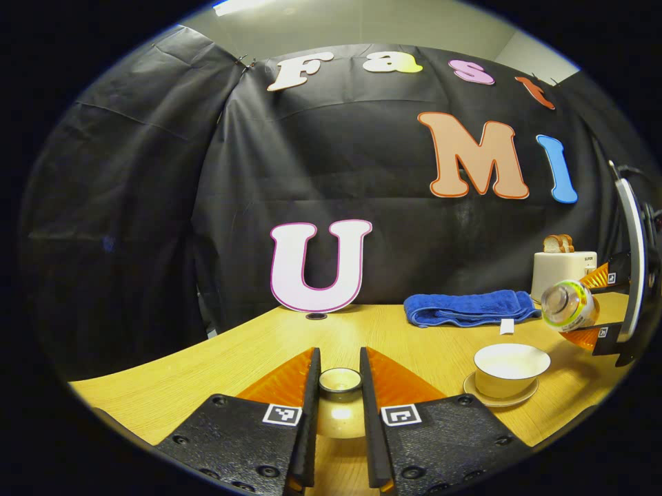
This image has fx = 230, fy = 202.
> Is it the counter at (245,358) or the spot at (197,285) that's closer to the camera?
counter at (245,358)
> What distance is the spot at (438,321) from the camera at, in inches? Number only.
17
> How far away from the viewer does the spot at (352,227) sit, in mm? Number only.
635
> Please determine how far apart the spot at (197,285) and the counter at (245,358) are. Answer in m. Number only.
0.50
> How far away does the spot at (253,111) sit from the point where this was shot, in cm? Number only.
66
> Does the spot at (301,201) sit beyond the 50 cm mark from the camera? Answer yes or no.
yes
